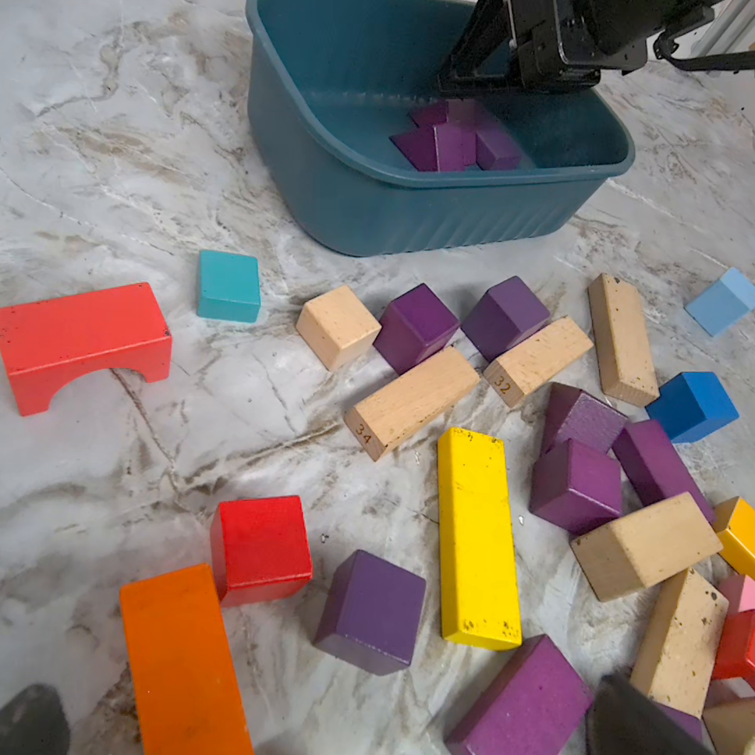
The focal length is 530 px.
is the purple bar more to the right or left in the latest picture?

Right

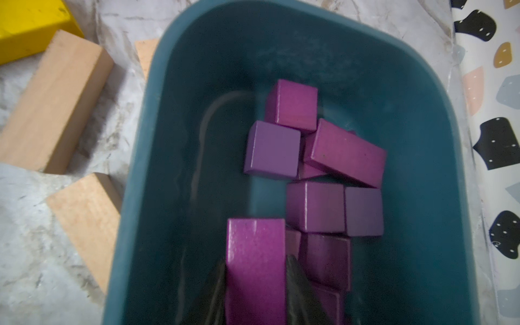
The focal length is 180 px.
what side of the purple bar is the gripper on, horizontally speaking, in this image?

Left

